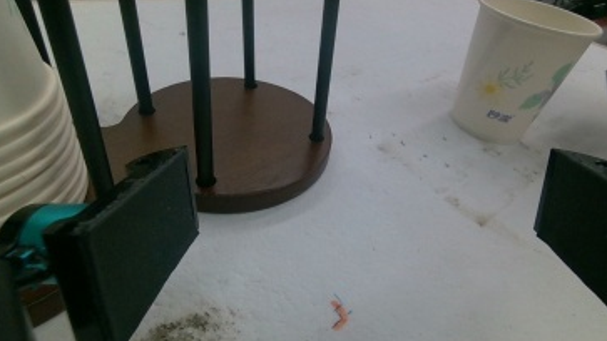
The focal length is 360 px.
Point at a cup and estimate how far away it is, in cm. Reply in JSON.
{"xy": [532, 37], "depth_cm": 19.8}
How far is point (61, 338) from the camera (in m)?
0.109
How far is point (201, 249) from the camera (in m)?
0.142
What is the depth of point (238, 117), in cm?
20.0
